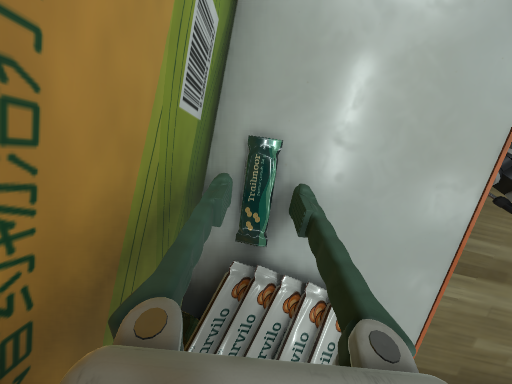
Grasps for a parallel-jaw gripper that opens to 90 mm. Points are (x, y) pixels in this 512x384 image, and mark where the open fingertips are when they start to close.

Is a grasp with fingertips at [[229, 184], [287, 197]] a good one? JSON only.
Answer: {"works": true}

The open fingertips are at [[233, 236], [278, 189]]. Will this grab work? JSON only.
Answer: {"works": false, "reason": "slips"}

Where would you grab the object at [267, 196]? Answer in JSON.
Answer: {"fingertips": [[233, 189], [283, 196]]}

